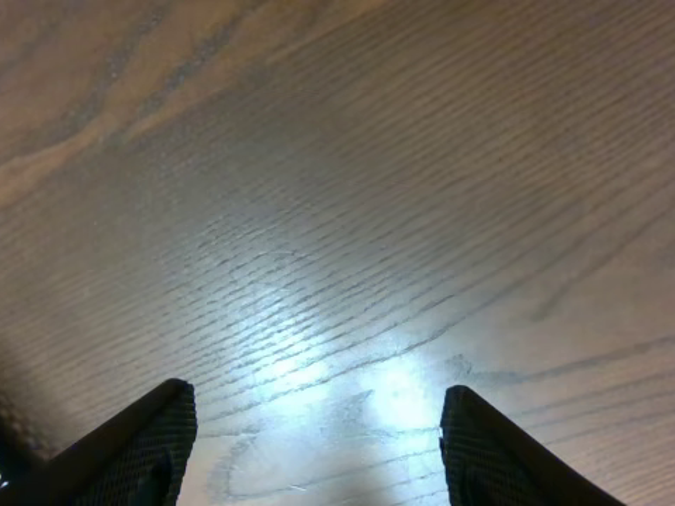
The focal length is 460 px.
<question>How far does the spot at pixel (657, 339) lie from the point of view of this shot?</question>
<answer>25.9 cm</answer>
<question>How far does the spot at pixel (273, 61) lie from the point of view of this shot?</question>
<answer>20.2 cm</answer>
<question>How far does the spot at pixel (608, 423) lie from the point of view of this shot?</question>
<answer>28.0 cm</answer>
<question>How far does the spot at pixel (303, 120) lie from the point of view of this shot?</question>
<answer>21.1 cm</answer>
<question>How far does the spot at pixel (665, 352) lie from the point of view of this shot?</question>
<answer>26.2 cm</answer>
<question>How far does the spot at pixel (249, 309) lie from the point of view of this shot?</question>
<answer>24.4 cm</answer>
